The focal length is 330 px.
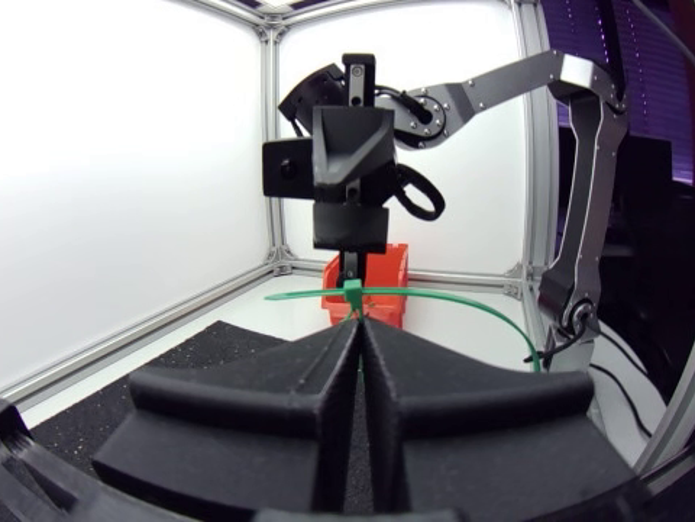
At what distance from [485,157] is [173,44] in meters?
0.788

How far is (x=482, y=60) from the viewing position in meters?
0.628

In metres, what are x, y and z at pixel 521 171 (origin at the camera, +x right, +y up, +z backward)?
(0.410, 0.204, -0.674)

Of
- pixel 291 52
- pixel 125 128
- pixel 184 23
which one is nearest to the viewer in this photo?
pixel 125 128

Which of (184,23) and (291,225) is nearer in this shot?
(184,23)

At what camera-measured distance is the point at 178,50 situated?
57.2 cm

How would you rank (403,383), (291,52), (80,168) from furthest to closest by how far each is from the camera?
(291,52) → (80,168) → (403,383)

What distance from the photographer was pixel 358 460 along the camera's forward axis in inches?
12.14

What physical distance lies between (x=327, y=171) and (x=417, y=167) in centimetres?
66.8

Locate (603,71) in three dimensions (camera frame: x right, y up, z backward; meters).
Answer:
(0.280, 0.201, -0.232)

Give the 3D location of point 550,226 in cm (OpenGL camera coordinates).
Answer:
(46.2, 7.0, -64.2)

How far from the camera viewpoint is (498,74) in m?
0.266

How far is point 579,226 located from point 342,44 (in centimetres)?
76.5

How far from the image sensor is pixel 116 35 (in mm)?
414

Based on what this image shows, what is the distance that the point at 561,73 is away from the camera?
0.817ft

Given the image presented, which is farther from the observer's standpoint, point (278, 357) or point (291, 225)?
point (291, 225)

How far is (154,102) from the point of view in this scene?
0.554m

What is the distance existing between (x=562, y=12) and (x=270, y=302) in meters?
2.892

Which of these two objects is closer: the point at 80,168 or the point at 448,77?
the point at 80,168

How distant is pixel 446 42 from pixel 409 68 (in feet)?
0.395

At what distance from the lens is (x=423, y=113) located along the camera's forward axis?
26.8 cm

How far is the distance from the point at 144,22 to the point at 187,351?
683 mm

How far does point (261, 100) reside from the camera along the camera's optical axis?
0.866 m
